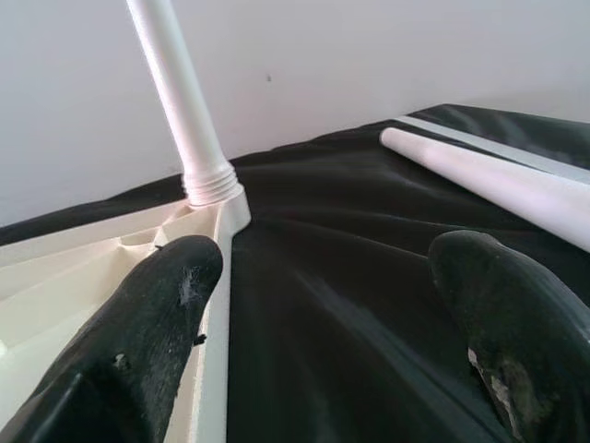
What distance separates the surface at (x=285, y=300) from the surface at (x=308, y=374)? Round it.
Straight line: 6 cm.
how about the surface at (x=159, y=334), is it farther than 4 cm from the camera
yes
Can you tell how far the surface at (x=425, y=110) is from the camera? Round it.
Close to 57 cm.
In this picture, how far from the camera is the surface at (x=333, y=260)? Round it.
Roughly 27 cm from the viewpoint.
